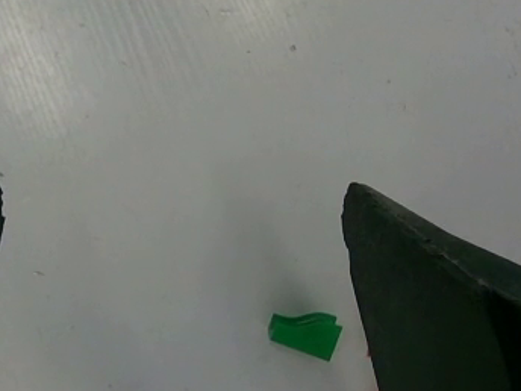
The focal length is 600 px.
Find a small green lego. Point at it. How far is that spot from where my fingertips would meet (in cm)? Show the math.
Where the fingertips would meet: pixel (169, 196), depth ~ 14.9 cm
Small green lego: pixel (311, 334), depth ~ 29.7 cm
Ahead = object depth - fingertip depth = 29.7 - 14.9 = 14.8 cm
Right of the fingertips ~ 6.6 cm
Down from the fingertips ~ 8.7 cm
Distance = sqrt(ahead**2 + right**2 + down**2) = sqrt(14.8**2 + 6.6**2 + 8.7**2) = 18.4 cm
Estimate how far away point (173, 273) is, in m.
0.313
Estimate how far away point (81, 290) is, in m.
0.316
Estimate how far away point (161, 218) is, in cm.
31.3
